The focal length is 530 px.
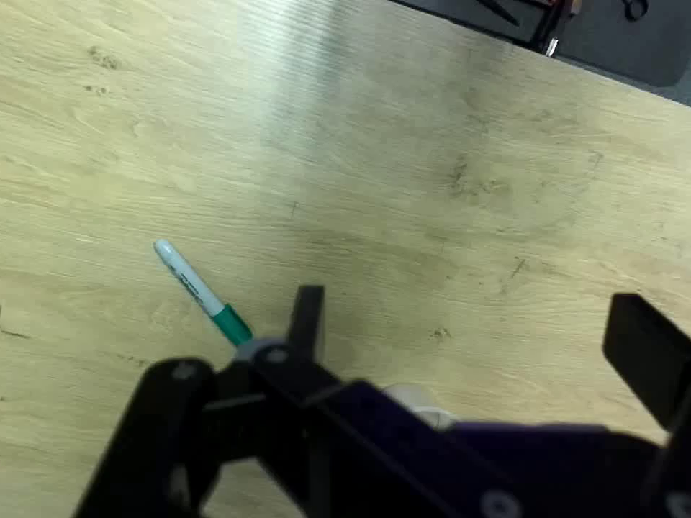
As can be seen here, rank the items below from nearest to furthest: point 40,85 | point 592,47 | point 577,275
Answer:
point 40,85
point 577,275
point 592,47

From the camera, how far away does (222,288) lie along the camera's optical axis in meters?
0.52

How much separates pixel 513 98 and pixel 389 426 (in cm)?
48.3

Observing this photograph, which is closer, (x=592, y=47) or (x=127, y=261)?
(x=127, y=261)

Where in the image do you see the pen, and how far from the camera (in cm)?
(199,291), 51.1 cm

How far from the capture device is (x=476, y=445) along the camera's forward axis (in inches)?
3.57

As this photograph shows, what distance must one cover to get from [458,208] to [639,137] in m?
0.20

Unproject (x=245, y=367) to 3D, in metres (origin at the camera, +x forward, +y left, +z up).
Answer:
(0.118, 0.022, -0.024)

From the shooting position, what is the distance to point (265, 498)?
587 millimetres

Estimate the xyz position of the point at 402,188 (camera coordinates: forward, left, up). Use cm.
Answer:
(51.7, -5.5, 7.0)

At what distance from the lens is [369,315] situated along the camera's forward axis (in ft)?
1.80

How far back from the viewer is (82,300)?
0.51 metres

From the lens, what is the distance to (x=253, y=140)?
0.49m

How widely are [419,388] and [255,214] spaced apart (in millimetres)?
259

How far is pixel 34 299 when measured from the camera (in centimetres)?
50.6

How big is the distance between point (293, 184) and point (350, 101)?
0.307 ft

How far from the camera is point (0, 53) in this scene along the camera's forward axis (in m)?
0.45

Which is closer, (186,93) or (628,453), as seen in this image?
(628,453)
